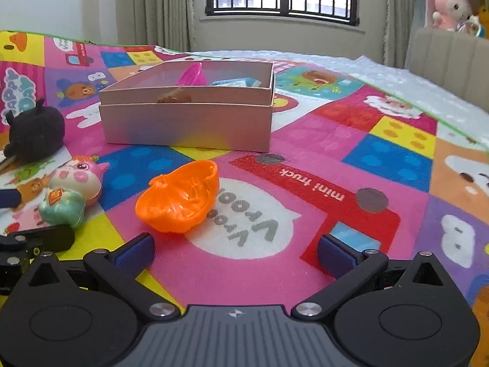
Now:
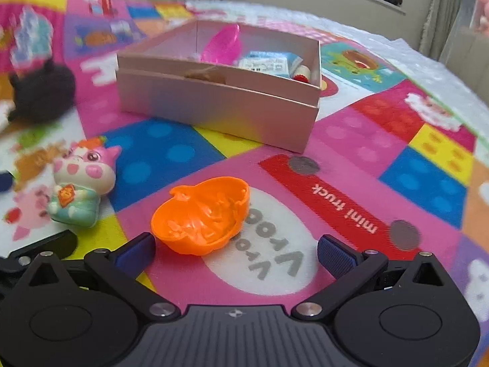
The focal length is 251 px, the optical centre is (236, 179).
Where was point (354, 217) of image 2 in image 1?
[321, 189]
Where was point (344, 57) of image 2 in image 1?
[304, 78]
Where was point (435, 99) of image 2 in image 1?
[395, 97]
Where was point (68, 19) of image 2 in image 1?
[47, 73]
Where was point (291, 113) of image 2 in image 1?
[250, 116]
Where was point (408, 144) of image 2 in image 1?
[369, 133]
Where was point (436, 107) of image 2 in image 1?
[396, 102]
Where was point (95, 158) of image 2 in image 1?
[84, 167]
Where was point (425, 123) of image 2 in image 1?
[384, 115]
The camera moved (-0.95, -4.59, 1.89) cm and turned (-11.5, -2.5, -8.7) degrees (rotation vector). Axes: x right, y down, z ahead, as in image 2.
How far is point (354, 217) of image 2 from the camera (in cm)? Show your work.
Match in image 1: (321, 189)
Lens distortion: too large to triangulate
Depth ≈ 16.6 cm
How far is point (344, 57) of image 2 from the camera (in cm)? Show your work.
Match in image 1: (304, 78)
Lens distortion: too large to triangulate
Depth ≈ 43.2 cm
